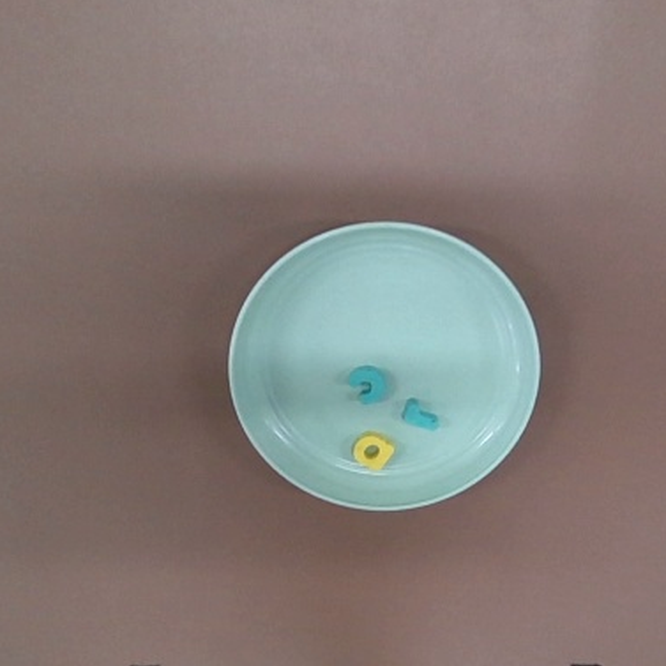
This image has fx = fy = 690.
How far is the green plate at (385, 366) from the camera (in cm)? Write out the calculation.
Physical span ≈ 19.9 cm
Edge pixels: (228, 367), (541, 367)
Apparent span = 541 − 228 = 313 px
Distance = focal length × physical span / apparent span = 690 × 19.9 / 313 = 43.9 cm
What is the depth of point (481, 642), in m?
0.574
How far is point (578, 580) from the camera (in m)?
0.552
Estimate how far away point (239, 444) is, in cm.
48.0
